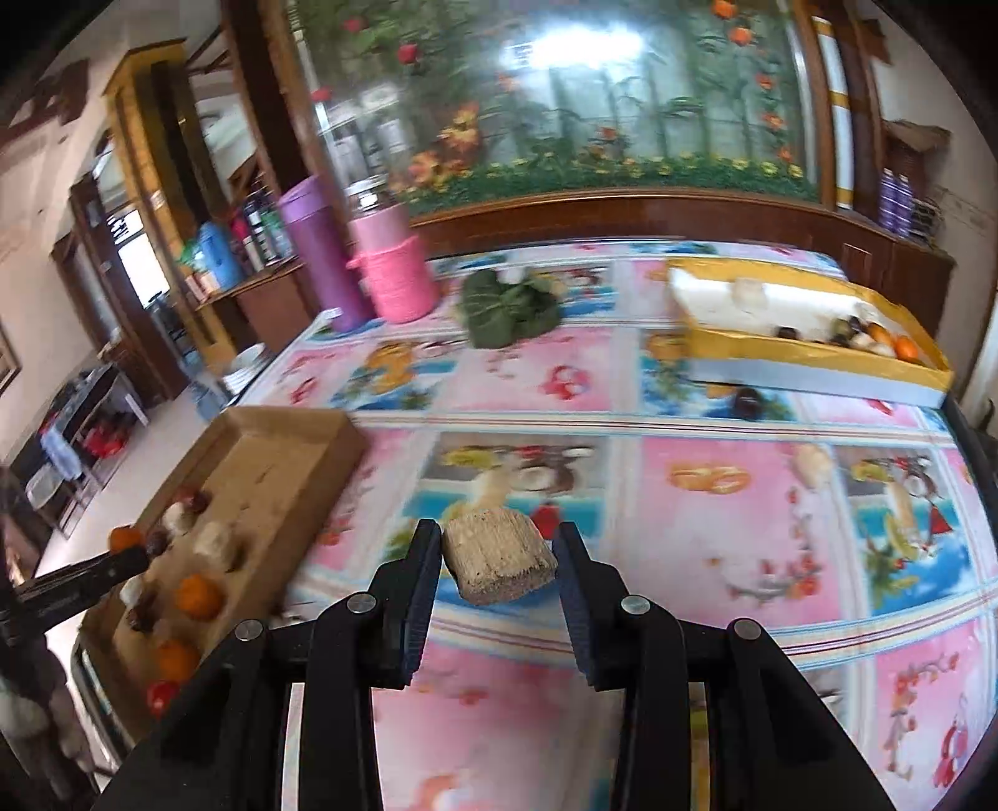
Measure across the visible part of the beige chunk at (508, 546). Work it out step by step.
True size ≈ 3.0 cm
Edges: (451, 574), (539, 532)
Apparent size = sqrt((539 - 451)^2 + (574 - 532)^2) = 98 px
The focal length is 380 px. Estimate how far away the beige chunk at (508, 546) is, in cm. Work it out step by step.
Distance from the camera = focal length * true size / apparent size = 380 * 3.0 / 98 = 11.6 cm
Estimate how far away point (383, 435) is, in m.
0.304
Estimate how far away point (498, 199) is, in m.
1.120
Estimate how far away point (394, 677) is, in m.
0.063
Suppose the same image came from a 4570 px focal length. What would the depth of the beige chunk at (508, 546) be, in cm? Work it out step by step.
Distance from the camera = focal length * true size / apparent size = 4570 * 3.0 / 98 = 139.9 cm
